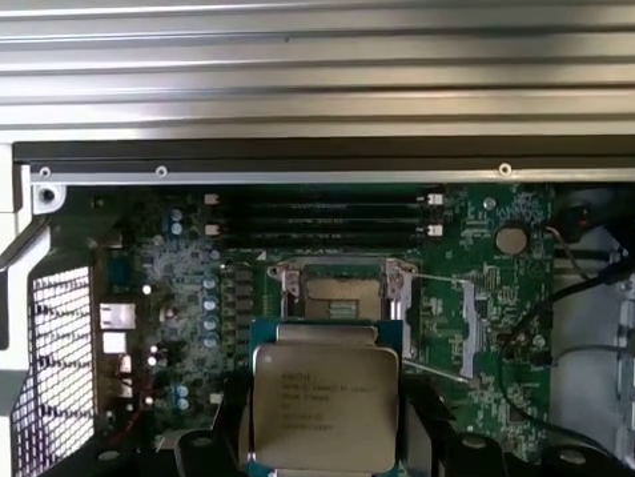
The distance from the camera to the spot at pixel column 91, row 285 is 33.2 centimeters.
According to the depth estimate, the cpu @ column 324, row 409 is 14.1 centimeters from the camera.
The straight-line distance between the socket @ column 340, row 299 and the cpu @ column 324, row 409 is 22.5 centimeters.
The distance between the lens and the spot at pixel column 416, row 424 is 12.6 centimeters.
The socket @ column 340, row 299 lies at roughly 36.5 centimeters from the camera.
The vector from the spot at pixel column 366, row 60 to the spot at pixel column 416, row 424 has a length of 31.1 centimeters.
